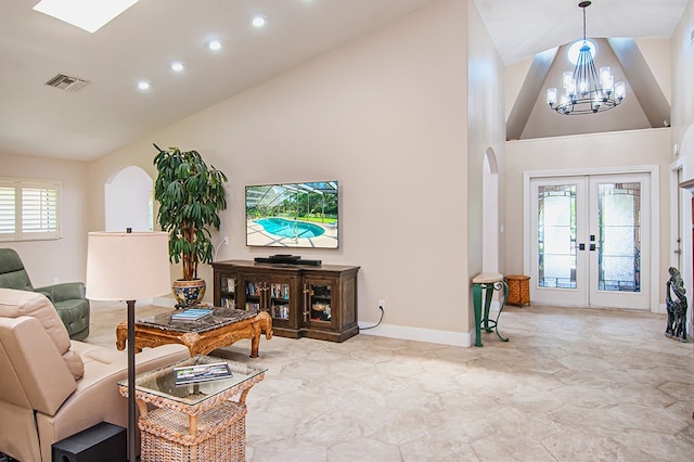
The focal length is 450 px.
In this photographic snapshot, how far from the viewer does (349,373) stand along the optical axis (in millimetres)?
3865

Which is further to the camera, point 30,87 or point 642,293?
point 642,293

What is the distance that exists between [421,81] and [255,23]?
70.9 inches

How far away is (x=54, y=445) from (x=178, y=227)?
4081mm

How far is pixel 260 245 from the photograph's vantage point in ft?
19.3

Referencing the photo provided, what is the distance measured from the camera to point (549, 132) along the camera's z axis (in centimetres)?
738

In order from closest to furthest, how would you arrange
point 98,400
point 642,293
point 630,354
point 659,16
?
point 98,400 < point 630,354 < point 659,16 < point 642,293

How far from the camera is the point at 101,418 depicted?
2.23 metres

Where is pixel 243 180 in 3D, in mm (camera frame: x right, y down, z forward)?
(-1392, -678, 6098)

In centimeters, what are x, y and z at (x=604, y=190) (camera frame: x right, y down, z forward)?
(378, -60, 667)

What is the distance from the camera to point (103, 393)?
88.7 inches

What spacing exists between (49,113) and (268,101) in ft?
8.81

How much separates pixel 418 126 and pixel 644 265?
4.07m

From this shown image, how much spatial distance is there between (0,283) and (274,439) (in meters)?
3.53

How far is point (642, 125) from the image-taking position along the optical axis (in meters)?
6.82

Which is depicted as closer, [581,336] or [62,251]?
[581,336]

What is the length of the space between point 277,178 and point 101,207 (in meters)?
3.77

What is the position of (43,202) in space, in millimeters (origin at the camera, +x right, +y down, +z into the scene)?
(-4864, -461, 7281)

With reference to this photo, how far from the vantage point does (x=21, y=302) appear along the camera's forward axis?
2.06 meters

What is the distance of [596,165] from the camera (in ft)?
21.6

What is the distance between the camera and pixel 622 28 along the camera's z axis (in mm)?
5730

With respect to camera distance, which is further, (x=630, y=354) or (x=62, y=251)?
(x=62, y=251)

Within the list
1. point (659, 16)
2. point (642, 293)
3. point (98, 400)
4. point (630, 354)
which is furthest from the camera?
point (642, 293)
